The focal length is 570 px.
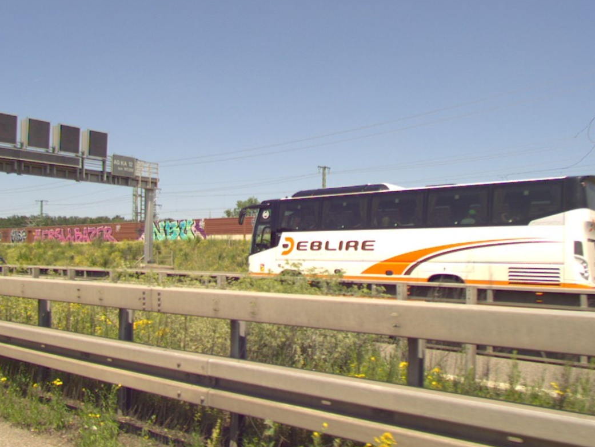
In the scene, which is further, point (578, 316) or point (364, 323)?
point (364, 323)

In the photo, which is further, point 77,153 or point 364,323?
point 77,153

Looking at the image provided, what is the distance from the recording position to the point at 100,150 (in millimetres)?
33711

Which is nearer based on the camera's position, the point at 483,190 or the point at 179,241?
the point at 483,190

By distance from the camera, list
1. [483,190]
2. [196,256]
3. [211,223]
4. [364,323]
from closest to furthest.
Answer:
[364,323]
[483,190]
[196,256]
[211,223]

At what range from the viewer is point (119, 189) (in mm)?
35891

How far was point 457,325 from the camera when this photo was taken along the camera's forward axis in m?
5.92

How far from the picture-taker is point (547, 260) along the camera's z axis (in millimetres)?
13602

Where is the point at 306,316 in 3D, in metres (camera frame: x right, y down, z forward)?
(0.21, 2.29, 14.42)

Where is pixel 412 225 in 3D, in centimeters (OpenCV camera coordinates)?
(309, 7, 1571)

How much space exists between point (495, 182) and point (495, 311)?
12.6m

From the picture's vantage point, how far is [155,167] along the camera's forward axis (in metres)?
37.9

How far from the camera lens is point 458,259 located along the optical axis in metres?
14.8

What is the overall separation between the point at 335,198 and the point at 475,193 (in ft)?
13.7

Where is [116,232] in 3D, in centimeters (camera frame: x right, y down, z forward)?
(-1980, 99, 6075)

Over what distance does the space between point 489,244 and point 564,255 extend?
5.55ft

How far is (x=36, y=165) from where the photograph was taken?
3066 centimetres

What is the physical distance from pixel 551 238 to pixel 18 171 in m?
27.4

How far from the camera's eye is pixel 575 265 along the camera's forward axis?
1329 cm

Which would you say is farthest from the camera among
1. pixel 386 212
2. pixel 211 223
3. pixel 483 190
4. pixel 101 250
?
pixel 101 250

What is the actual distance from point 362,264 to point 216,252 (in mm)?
32234

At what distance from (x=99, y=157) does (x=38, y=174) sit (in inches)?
148

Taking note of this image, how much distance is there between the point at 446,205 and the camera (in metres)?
15.4
